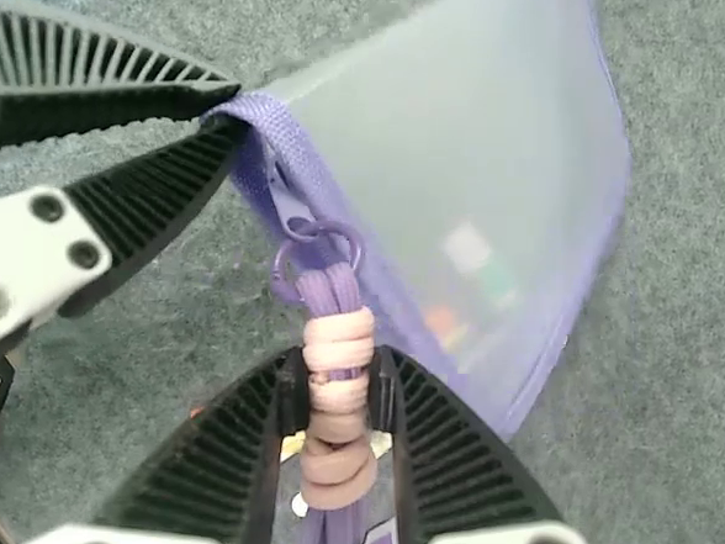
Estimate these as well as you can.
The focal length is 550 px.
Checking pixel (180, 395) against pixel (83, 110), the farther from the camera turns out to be pixel (180, 395).
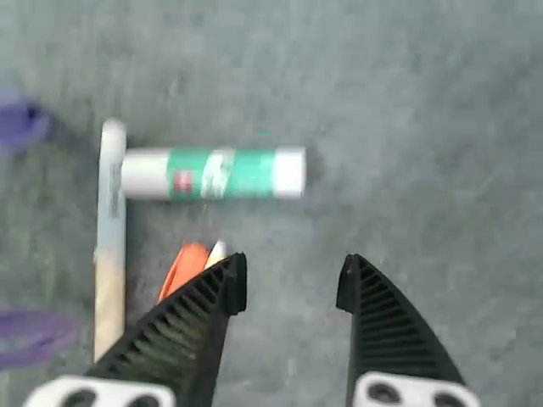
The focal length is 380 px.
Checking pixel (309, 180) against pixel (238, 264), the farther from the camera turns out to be pixel (309, 180).
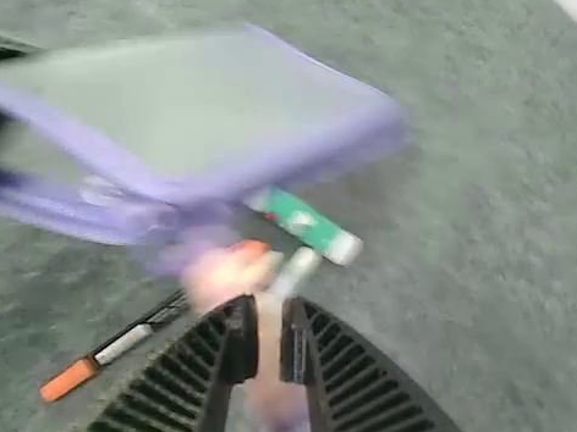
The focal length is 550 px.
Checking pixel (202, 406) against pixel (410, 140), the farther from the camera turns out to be pixel (410, 140).
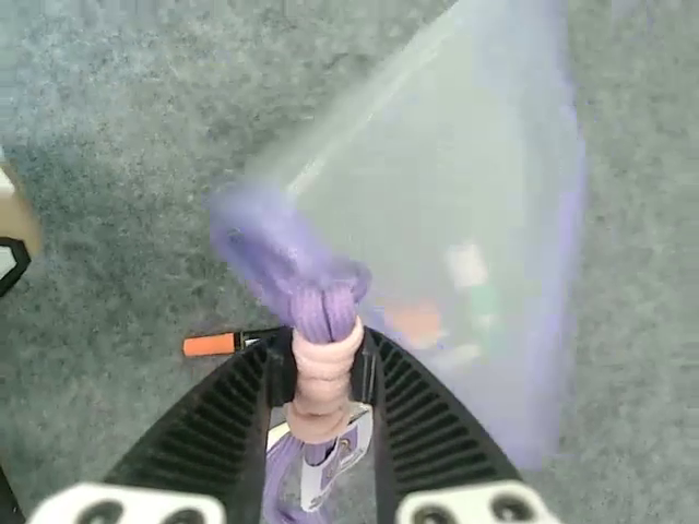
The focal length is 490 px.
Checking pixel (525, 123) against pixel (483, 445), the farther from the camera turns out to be pixel (525, 123).
